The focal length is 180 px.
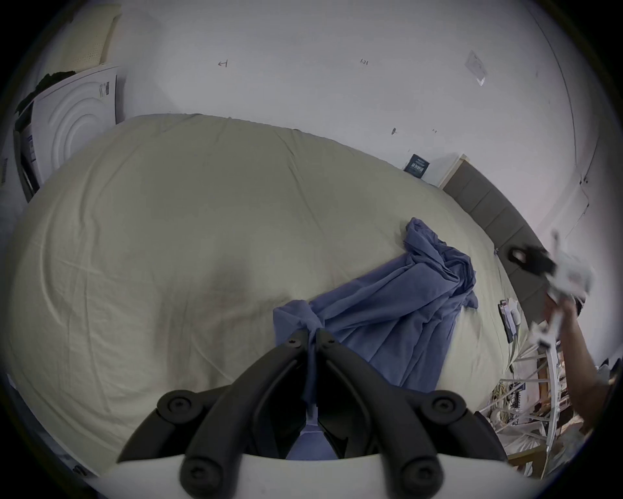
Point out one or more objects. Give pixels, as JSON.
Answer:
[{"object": "grey padded headboard", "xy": [499, 217]}]

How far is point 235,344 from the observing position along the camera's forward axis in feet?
0.554

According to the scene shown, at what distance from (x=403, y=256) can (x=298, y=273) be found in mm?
225

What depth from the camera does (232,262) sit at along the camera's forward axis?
227 mm

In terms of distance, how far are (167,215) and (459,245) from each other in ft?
2.784

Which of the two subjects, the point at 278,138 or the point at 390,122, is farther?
the point at 390,122

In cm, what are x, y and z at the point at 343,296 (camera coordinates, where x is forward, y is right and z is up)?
(23.3, 4.2, -6.1)

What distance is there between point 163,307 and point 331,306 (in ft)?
0.657

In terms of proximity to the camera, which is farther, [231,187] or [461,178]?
[461,178]

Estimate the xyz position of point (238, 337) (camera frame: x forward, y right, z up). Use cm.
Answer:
(17.5, -7.9, -9.4)

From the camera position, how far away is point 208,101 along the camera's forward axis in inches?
24.61

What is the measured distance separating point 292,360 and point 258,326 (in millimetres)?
131

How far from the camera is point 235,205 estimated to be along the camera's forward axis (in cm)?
29.3

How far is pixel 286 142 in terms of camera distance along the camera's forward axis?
57.2 cm

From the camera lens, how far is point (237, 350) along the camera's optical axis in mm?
166

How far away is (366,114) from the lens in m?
0.794

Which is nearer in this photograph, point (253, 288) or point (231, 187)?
point (253, 288)

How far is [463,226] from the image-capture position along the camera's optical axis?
0.727m
